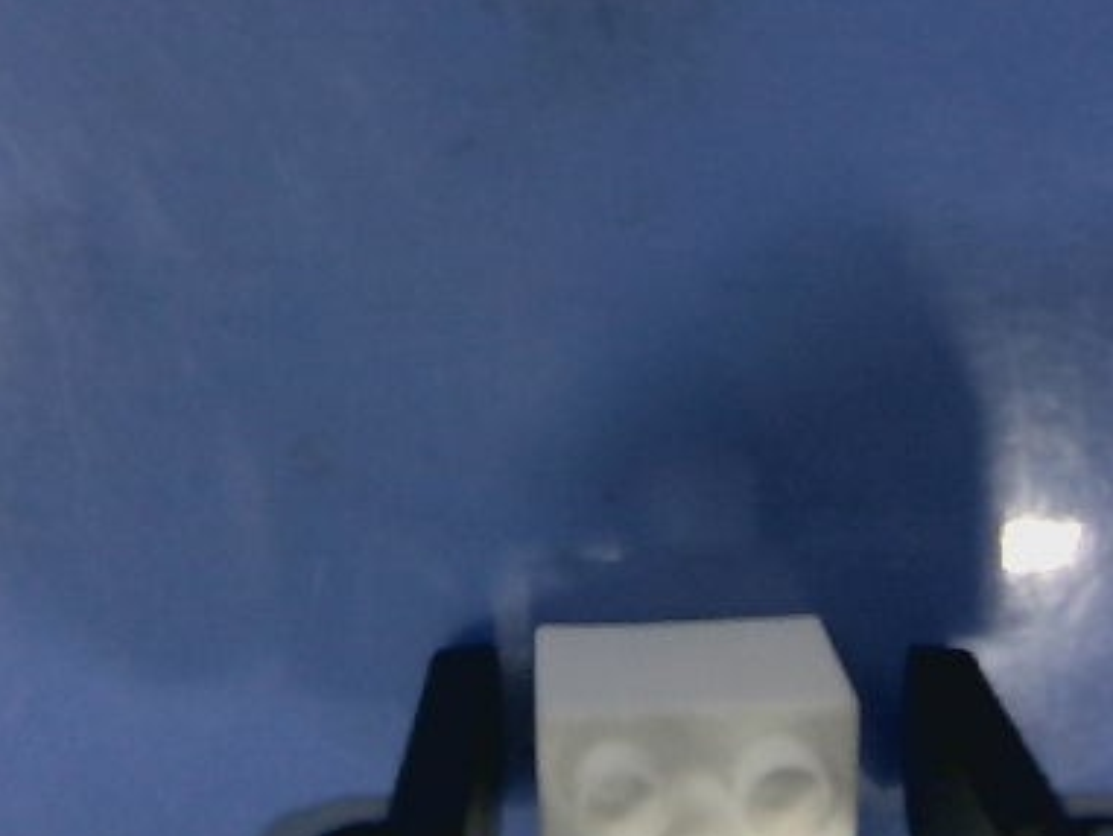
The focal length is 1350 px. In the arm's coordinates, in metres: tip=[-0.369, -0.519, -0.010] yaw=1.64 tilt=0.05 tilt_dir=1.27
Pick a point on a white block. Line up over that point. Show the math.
White block: at (696, 682)
Spot straight below the gripper: (714, 713)
Gap right in the image ≈ -0.004 m
Gap up in the image ≈ 0.013 m
Image right, in the arm's axes = (cos(yaw), sin(yaw)) = (cos(1.64), sin(1.64)) = (-0.069, 0.998)
Image up, in the arm's axes = (-sin(yaw), cos(yaw)) = (-0.998, -0.069)
Move = gap right × image right + gap up × image up = -0.004 × (-0.069, 0.998) + 0.013 × (-0.998, -0.069) = (-0.013, -0.005) m
New position = tip + move = (-0.369, -0.519) + (-0.013, -0.005) = (-0.382, -0.524) m
Length of the move = √((-0.013)² + (-0.005)²) = 0.014 m
Lined up before the move (within 0.02 m)? 0.014 < 0.02, so yes
